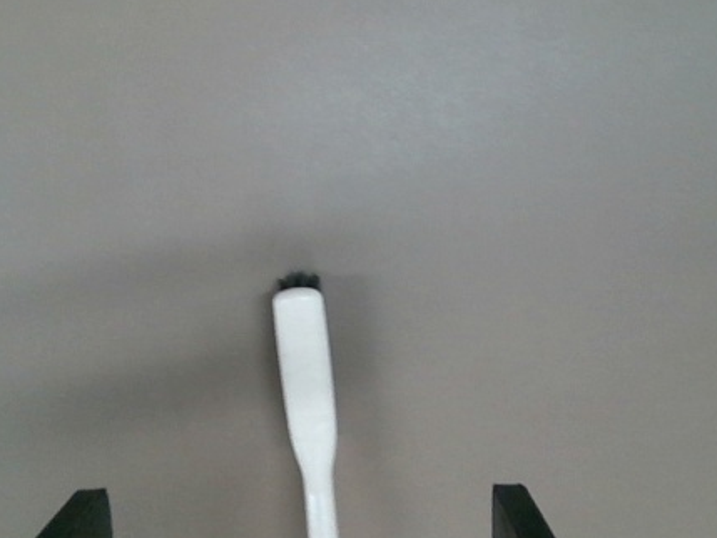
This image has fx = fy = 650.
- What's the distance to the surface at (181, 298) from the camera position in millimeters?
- About 540mm.
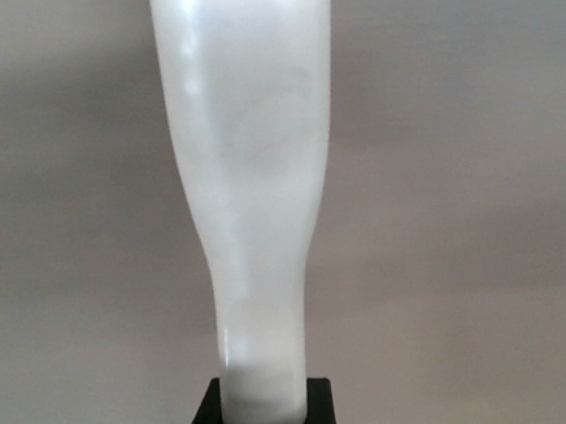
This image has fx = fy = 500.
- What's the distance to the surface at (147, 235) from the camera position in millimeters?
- About 231mm.
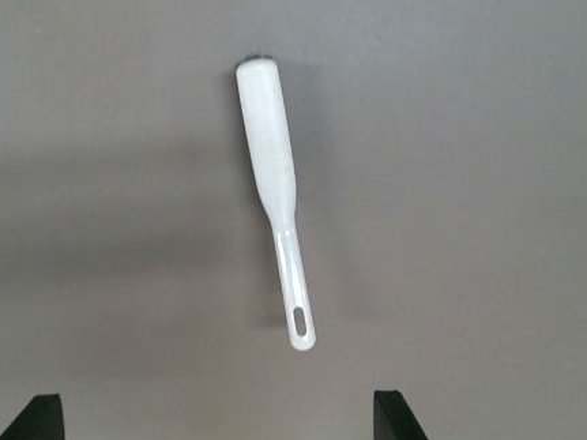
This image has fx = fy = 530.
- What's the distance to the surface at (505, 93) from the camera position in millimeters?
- About 539mm.
